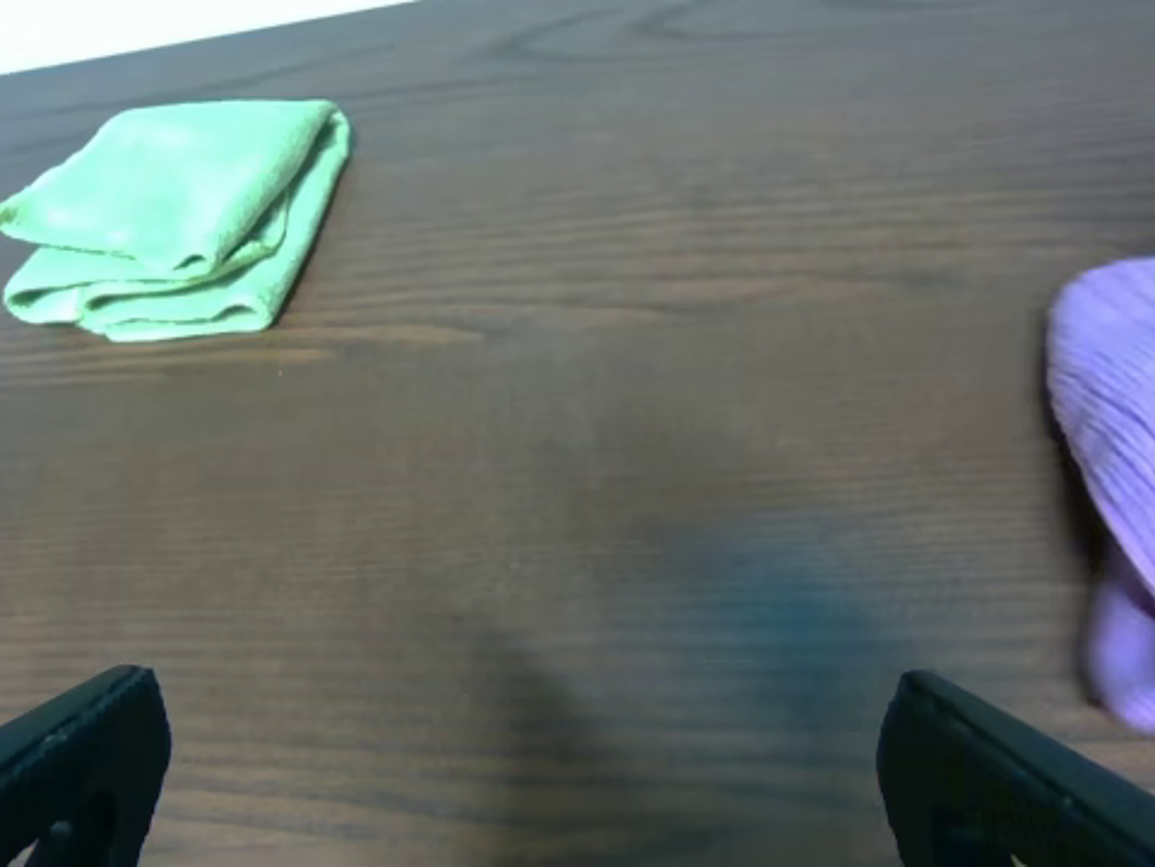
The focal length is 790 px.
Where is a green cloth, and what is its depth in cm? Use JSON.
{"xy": [169, 220], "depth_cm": 35.5}
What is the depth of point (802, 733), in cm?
19.9
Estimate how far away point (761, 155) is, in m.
0.36
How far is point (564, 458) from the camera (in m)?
0.27
